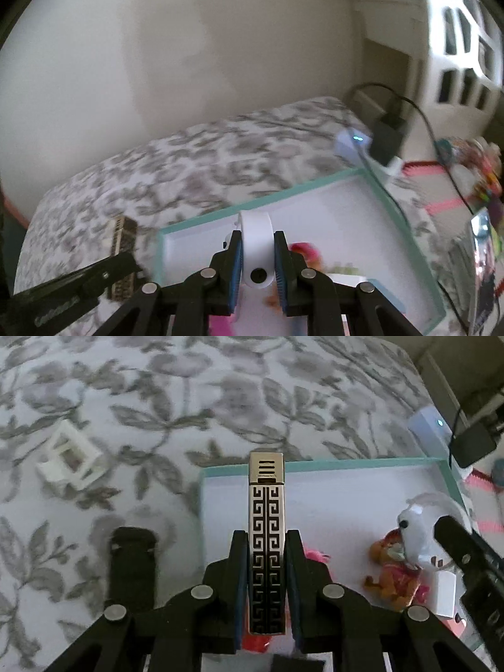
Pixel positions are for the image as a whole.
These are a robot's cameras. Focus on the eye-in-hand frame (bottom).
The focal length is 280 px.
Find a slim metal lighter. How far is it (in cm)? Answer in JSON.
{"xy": [267, 518], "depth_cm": 11.6}
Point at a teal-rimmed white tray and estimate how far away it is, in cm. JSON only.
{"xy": [309, 466], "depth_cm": 23.4}
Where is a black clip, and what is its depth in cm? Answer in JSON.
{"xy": [133, 554], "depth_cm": 16.1}
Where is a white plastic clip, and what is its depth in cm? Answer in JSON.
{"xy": [69, 460], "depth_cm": 17.9}
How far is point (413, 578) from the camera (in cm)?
18.5
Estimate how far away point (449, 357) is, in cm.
46.0
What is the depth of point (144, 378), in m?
0.249
